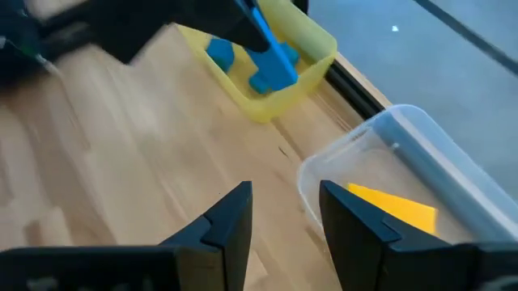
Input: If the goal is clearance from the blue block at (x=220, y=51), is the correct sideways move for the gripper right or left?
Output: Right.
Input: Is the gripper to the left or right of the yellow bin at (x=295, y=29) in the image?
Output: Left.
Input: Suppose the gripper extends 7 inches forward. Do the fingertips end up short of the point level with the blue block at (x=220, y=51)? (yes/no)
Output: Yes.
